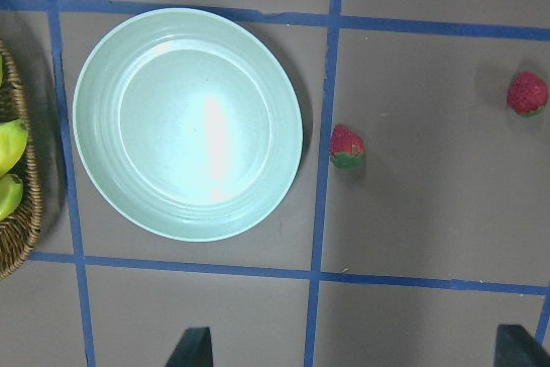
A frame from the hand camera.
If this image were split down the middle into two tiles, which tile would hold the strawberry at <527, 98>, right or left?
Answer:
right
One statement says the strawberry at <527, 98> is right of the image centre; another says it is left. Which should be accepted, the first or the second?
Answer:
the first
